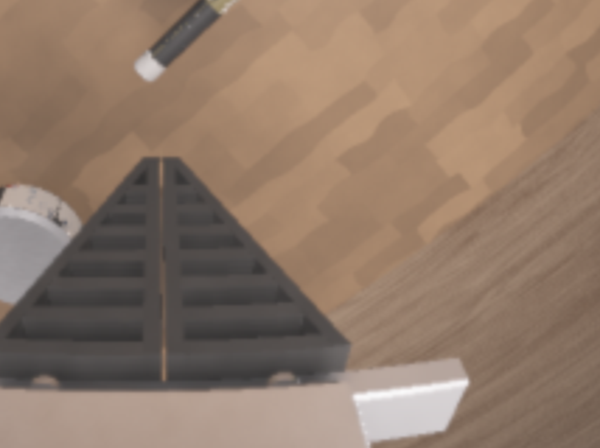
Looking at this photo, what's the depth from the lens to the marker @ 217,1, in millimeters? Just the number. 322
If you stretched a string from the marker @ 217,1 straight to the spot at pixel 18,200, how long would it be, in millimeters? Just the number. 176
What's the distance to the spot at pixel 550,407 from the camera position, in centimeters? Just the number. 183.1
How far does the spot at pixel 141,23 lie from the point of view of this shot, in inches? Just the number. 13.2
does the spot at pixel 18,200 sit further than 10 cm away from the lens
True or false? true
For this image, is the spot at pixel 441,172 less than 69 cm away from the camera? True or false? true
